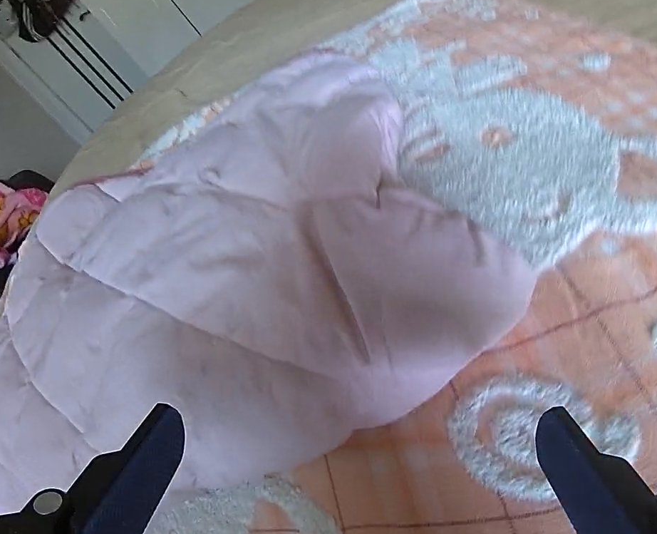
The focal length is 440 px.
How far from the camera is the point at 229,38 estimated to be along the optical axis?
40.78 inches

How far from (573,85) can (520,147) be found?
0.078m

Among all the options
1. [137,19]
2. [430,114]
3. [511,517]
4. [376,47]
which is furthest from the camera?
[137,19]

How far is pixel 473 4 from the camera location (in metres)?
0.425

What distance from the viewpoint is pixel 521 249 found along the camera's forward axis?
0.680 feet

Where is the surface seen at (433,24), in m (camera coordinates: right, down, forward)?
(0.114, -0.279, 0.434)

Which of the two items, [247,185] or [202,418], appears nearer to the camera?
[202,418]

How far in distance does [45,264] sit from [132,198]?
11.1 centimetres

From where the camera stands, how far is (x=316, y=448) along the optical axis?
17.2cm

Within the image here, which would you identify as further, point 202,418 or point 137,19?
point 137,19

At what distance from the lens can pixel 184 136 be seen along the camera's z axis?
1.953ft

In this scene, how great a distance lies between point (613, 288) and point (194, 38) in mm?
2622

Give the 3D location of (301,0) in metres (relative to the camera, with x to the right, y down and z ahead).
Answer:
(-0.078, -0.652, 0.926)

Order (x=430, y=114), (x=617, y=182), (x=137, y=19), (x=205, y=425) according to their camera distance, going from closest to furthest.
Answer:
(x=205, y=425) → (x=617, y=182) → (x=430, y=114) → (x=137, y=19)

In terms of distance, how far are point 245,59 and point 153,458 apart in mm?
830

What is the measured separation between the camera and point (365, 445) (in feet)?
0.636

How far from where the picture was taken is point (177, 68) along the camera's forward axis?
117.8 centimetres

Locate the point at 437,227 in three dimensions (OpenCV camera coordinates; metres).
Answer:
(0.040, -0.015, 0.156)

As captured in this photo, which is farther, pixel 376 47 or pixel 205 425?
pixel 376 47

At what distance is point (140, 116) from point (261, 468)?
1.076 meters

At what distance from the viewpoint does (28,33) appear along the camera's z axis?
2237 mm

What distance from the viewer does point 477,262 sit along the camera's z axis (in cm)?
15.5

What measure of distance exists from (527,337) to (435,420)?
5.6 centimetres
